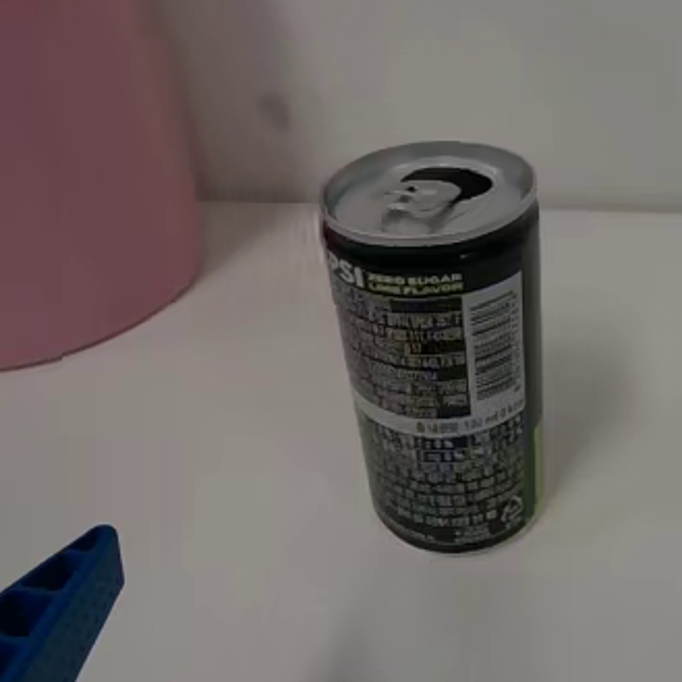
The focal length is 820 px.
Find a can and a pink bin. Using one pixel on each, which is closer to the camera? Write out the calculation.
Can: at (430, 351), depth ≈ 19.1 cm
Pink bin: at (42, 25), depth ≈ 28.0 cm
Comparison: 19.1 < 28.0
Closer to the camera: can
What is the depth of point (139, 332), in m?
0.343
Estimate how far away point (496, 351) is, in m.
0.195
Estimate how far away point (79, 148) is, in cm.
30.4
